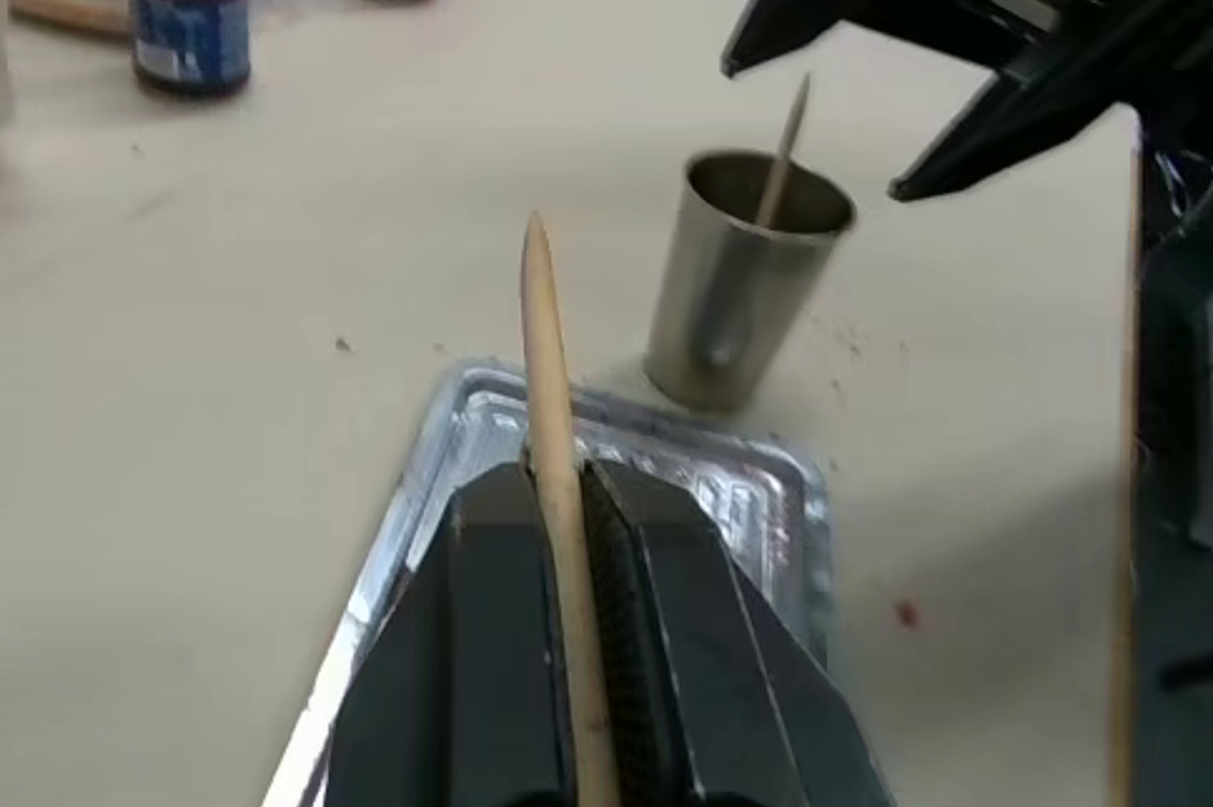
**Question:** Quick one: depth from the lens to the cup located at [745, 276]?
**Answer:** ~34.8cm

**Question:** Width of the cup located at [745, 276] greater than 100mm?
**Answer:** nope

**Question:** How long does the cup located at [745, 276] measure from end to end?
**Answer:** ~9.8cm

